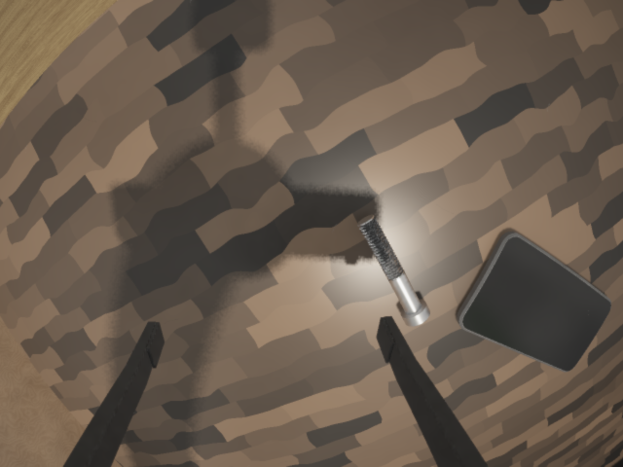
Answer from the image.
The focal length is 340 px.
The in-plane displacement between the gripper axis and the spot at (595, 162) amounts to 24.2 cm to the right and 8.7 cm up.
The straight-line distance between the gripper tips and the bolt at pixel (394, 272) is 8.7 cm.
Depth-wise, along the approach, the phone at pixel (533, 305) lies in front of the fingers by 2.7 cm.
Getting the fingertips onto the spot at (255, 74) requires moving 0.8 cm to the left, 11.4 cm up and 9.0 cm forward.
Looking down the gripper's axis, the fingertips are behind the spot at (595, 162) by 4.7 cm.
In the gripper's forward direction, the gap from the tips to the spot at (4, 292) measures 9.8 cm.
Relative to the gripper, the phone at pixel (533, 305) is on the right.
Relative to the jaws, the side-to-side position of the spot at (4, 292) is 26.7 cm to the left.
